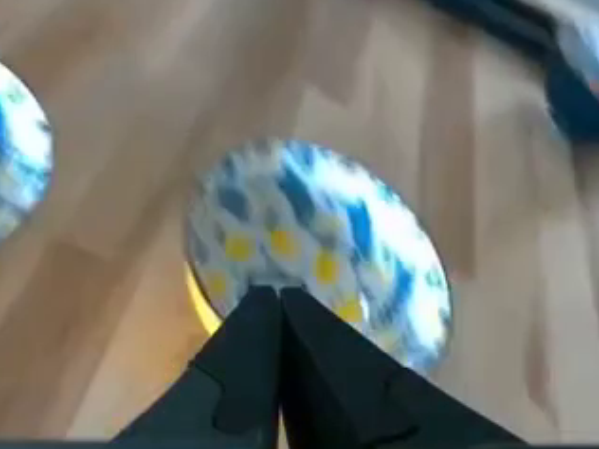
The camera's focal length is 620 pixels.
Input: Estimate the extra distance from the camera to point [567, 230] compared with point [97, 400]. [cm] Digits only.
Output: 22
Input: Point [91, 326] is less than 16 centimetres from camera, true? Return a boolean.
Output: False
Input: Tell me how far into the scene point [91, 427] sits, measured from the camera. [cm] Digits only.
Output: 23
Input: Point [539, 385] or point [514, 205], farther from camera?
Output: point [514, 205]
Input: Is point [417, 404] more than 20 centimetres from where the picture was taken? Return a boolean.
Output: False
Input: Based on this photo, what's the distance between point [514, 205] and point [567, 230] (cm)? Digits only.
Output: 4
